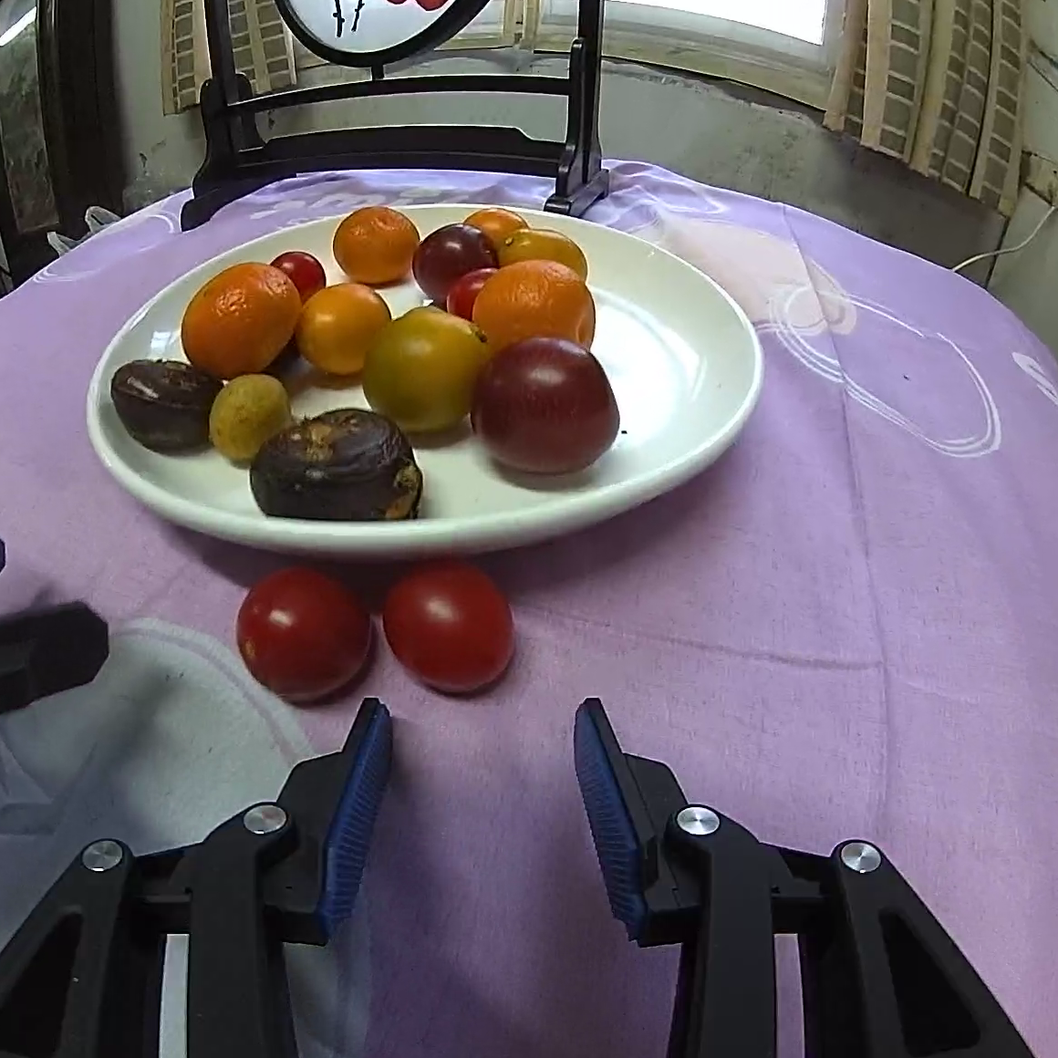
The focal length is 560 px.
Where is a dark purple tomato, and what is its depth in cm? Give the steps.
Pixel: (544, 405)
Opposite edges: (471, 405), (617, 405)
Apparent size = 617 − 471 = 146 px
Physical size ≈ 3.9 cm
Depth = focal length × physical size ÷ apparent size = 560 × 3.9 ÷ 146 = 15.0 cm
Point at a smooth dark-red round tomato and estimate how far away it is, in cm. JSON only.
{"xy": [305, 632], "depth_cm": 11.5}
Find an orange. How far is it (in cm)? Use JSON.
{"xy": [240, 318], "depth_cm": 15.3}
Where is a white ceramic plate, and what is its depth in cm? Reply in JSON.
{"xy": [675, 344], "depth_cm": 20.9}
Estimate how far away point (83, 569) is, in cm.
15.4
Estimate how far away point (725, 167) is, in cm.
71.9
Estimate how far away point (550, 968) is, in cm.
9.3
